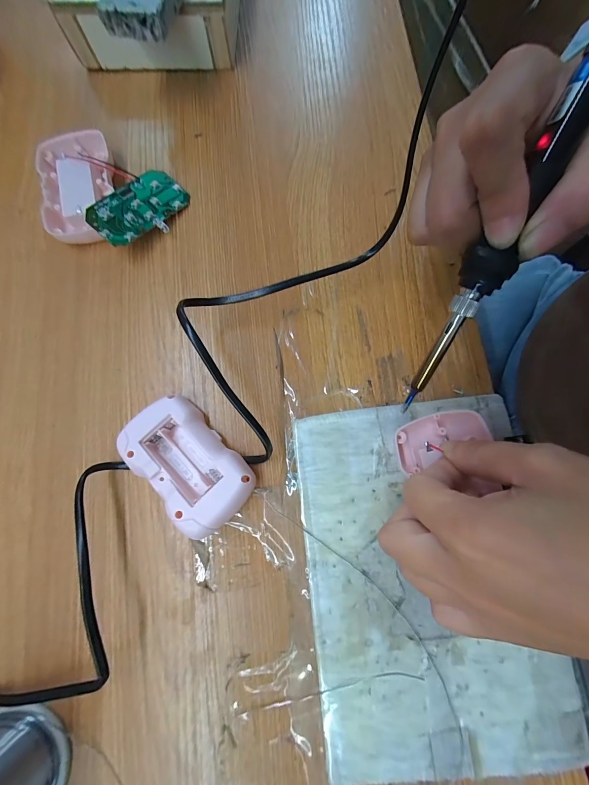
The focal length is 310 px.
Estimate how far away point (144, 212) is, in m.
0.233
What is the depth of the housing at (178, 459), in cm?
19.6
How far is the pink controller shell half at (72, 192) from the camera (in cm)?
24.4
